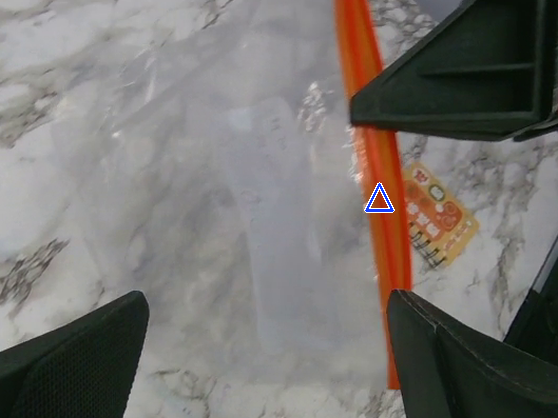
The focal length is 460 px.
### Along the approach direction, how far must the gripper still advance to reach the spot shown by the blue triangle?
7.0cm

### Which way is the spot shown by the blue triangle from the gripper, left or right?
Right

